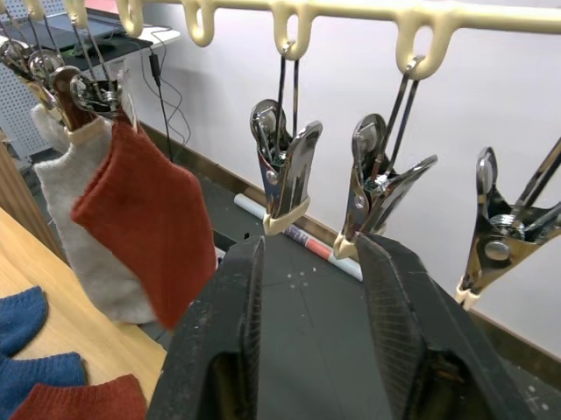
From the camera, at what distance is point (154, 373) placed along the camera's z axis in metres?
0.275

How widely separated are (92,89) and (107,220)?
0.256 ft

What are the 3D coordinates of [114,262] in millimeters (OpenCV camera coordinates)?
(-126, 44, 261)

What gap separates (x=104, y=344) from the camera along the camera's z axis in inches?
11.48

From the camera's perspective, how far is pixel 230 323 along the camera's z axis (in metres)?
0.064

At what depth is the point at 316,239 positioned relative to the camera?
1.247 metres

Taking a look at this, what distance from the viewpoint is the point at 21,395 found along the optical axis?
0.251 meters

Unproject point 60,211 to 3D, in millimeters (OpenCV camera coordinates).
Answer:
(-150, 4, 233)

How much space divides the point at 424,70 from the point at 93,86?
17.7 cm

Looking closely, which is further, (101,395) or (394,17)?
(101,395)

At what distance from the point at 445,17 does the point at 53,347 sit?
1.160 ft

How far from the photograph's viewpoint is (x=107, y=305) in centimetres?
27.9

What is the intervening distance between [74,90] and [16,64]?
4.6 centimetres

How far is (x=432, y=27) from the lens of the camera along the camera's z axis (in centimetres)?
10.5

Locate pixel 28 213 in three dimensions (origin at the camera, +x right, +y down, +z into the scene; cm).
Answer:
(-35.3, 1.1, 47.6)

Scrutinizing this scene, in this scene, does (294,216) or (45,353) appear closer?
(294,216)

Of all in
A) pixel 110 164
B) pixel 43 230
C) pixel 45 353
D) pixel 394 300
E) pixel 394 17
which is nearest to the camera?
pixel 394 300

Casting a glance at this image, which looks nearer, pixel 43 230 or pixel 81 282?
pixel 81 282

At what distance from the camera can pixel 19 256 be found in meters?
0.358

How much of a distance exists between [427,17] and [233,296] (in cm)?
9.9

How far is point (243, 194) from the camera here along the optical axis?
56.29 inches

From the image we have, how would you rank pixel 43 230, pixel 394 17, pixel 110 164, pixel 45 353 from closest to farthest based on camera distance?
pixel 394 17 → pixel 110 164 → pixel 45 353 → pixel 43 230
